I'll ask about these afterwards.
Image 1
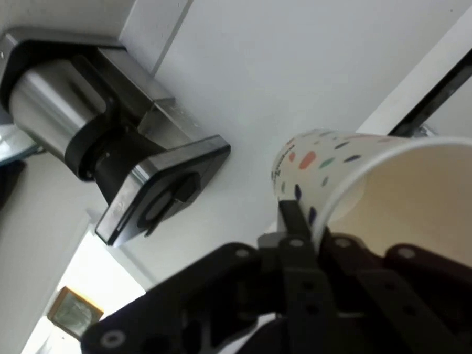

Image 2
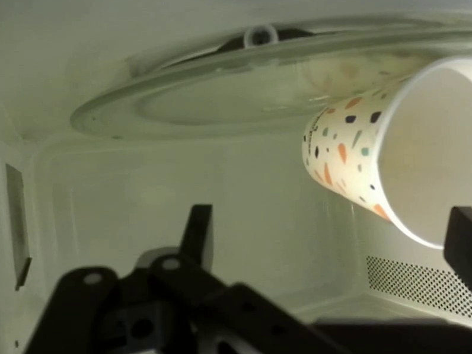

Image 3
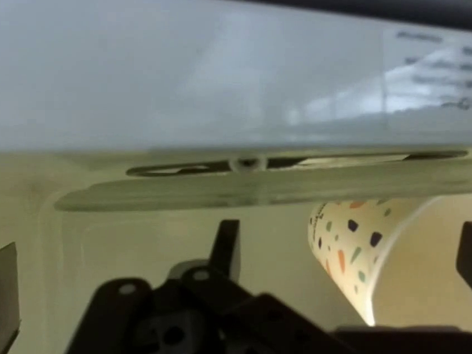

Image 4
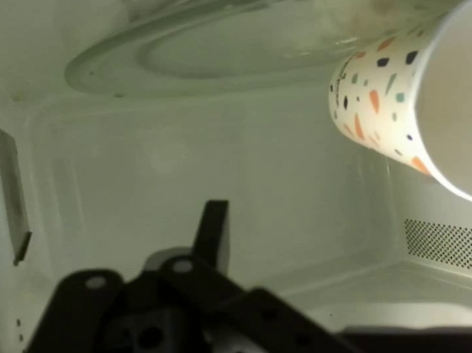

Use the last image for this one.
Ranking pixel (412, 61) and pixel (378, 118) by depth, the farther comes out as pixel (378, 118).
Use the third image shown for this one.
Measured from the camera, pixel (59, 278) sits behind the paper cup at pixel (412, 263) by 5.0 inches.
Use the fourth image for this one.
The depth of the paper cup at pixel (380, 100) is 8.2 inches.
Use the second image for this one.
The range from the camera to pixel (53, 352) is 3.4 inches.
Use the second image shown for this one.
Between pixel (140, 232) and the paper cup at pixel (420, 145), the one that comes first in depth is the paper cup at pixel (420, 145).
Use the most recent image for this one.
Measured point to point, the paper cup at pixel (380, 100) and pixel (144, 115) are 9.2 inches apart.
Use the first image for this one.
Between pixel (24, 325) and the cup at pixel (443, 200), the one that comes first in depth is the cup at pixel (443, 200).
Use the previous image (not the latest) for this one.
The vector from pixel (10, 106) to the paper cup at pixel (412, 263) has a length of 8.8 inches.
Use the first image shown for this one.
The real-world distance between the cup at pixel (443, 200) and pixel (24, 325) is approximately 59.8 inches.
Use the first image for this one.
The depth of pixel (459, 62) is 11.5 inches.
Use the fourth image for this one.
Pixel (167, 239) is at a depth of 16.1 inches.
